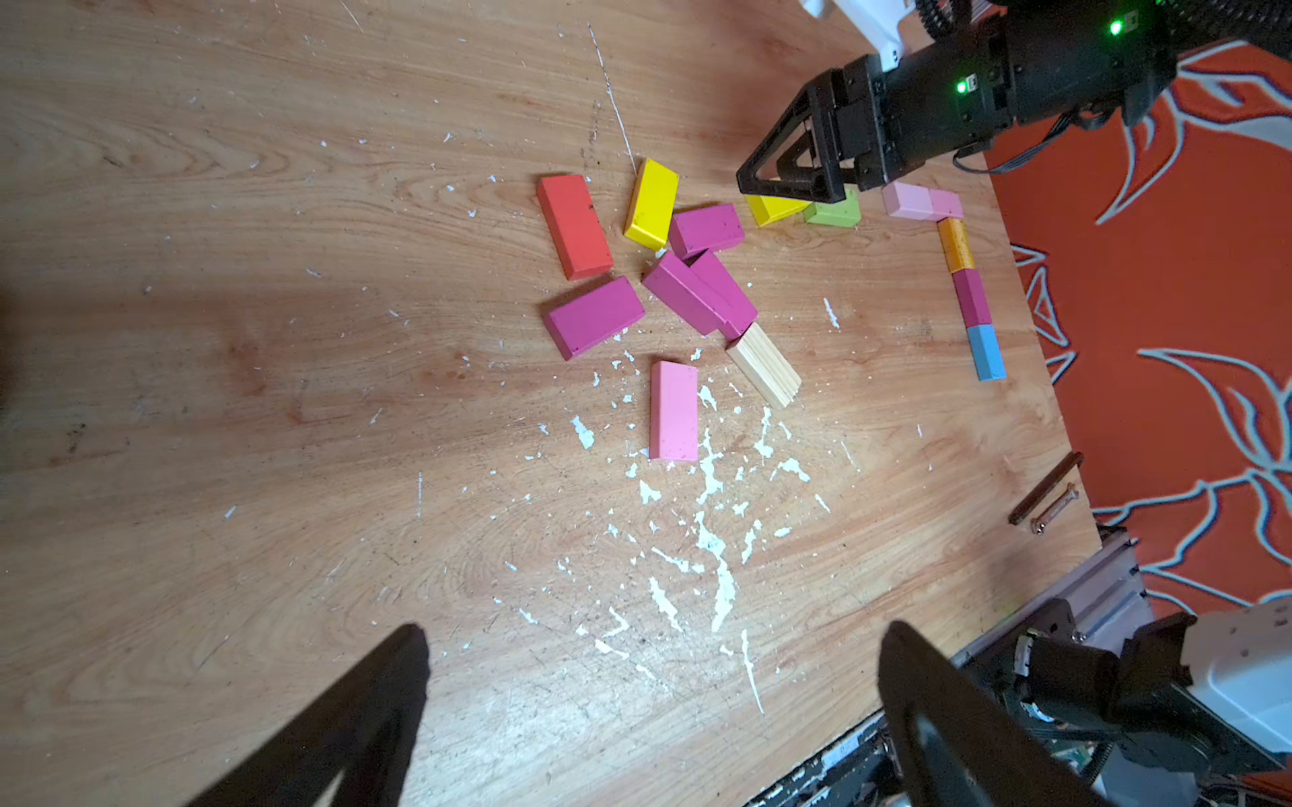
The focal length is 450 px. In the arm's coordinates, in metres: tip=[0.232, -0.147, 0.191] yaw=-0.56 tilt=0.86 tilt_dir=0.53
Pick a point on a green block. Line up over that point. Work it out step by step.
Green block: at (845, 216)
Going straight down, the gripper lands at: (502, 572)
Offset right in the image ≈ 0.277 m
Offset up in the image ≈ 0.277 m
Image right, in the arm's axes = (cos(yaw), sin(yaw)) = (cos(-0.56), sin(-0.56)) = (0.847, -0.531)
Image up, in the arm's axes = (-sin(yaw), cos(yaw)) = (0.531, 0.847)
Move = offset right * image right + offset up * image up = 0.277 * (0.847, -0.531) + 0.277 * (0.531, 0.847) = (0.382, 0.088) m
Goal = tip + move = (0.232, -0.147) + (0.382, 0.088) = (0.614, -0.059) m
Length of the move = sqrt(0.382^2 + 0.088^2) = 0.392 m
Lined up to begin with (within 0.02 m)? 0.392 >= 0.02, so no
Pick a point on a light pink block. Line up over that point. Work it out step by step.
Light pink block: at (675, 379)
Going straight down, the gripper lands at: (502, 572)
Offset right in the image ≈ 0.098 m
Offset up in the image ≈ 0.110 m
Image right, in the arm's axes = (cos(yaw), sin(yaw)) = (cos(-0.56), sin(-0.56)) = (0.847, -0.531)
Image up, in the arm's axes = (-sin(yaw), cos(yaw)) = (0.531, 0.847)
Move = offset right * image right + offset up * image up = 0.098 * (0.847, -0.531) + 0.110 * (0.531, 0.847) = (0.141, 0.041) m
Goal = tip + move = (0.232, -0.147) + (0.141, 0.041) = (0.373, -0.106) m
Length of the move = sqrt(0.141^2 + 0.041^2) = 0.147 m
Lined up to begin with (within 0.02 m)? 0.147 >= 0.02, so no
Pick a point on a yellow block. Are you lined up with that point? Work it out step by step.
Yellow block: at (657, 180)
Going straight down, the gripper lands at: (502, 572)
Offset right in the image ≈ 0.083 m
Offset up in the image ≈ 0.246 m
Image right, in the arm's axes = (cos(yaw), sin(yaw)) = (cos(-0.56), sin(-0.56)) = (0.847, -0.531)
Image up, in the arm's axes = (-sin(yaw), cos(yaw)) = (0.531, 0.847)
Move = offset right * image right + offset up * image up = 0.083 * (0.847, -0.531) + 0.246 * (0.531, 0.847) = (0.201, 0.164) m
Goal = tip + move = (0.232, -0.147) + (0.201, 0.164) = (0.433, 0.017) m
Length of the move = sqrt(0.201^2 + 0.164^2) = 0.259 m
Lined up (within 0.02 m)? 0.259 >= 0.02, so no
